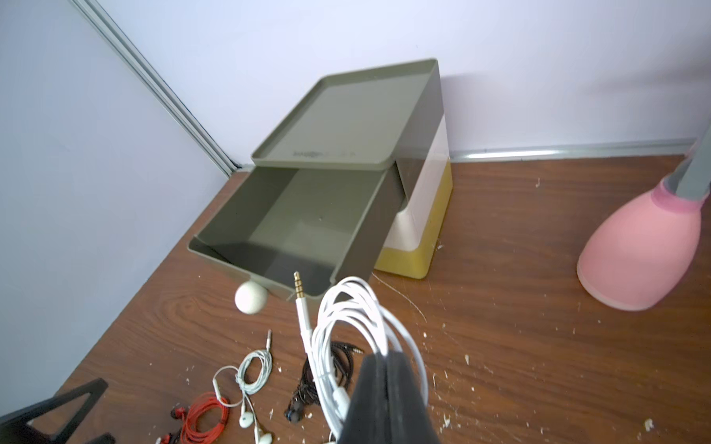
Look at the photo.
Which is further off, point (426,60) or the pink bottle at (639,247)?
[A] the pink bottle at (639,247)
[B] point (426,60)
B
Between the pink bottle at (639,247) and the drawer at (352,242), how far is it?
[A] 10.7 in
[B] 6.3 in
A
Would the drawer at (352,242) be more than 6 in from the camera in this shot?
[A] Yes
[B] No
A
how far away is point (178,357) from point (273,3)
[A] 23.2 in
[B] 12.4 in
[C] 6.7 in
A
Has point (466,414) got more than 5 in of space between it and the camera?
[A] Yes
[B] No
A
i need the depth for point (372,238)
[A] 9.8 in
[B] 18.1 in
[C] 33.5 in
A
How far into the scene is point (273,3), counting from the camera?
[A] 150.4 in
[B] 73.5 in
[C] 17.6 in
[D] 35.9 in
C
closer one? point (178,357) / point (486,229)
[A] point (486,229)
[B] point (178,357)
A
